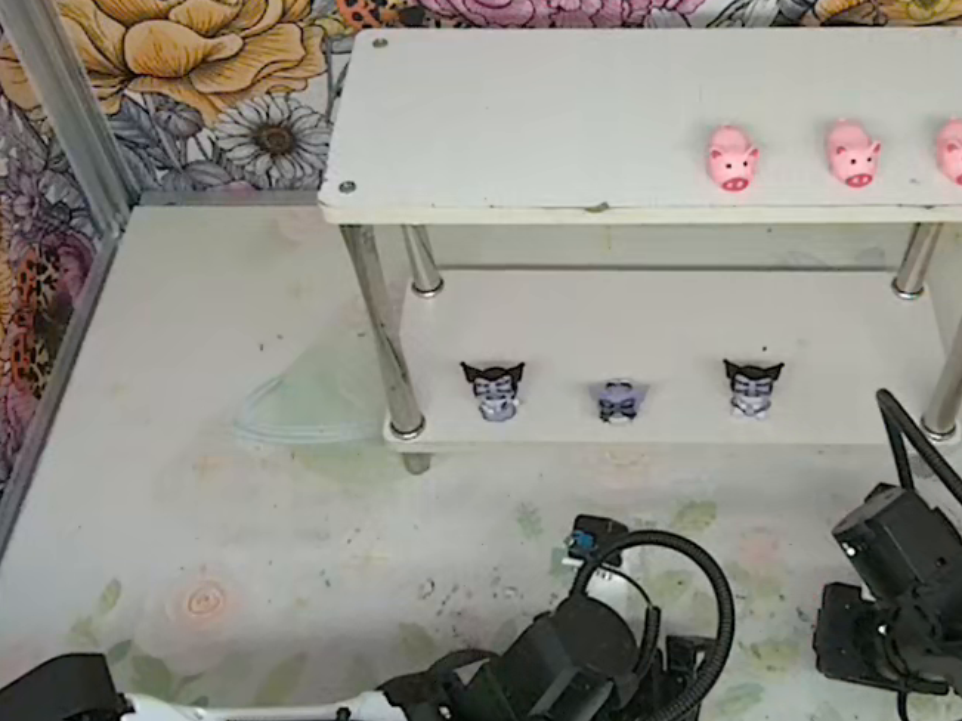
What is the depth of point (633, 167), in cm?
76.2
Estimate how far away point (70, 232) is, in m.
1.17
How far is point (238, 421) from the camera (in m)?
1.04
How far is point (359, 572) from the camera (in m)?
0.95
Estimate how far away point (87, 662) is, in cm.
48.2
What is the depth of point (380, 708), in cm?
60.9
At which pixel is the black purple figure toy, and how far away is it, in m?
(751, 387), 0.942 m
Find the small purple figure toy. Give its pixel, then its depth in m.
(616, 404), 0.940 m
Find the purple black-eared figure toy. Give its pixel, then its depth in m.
(497, 399), 0.942 m
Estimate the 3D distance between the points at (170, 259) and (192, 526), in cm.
32.8
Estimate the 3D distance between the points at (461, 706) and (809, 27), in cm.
72.9
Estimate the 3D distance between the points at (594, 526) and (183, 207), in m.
0.72
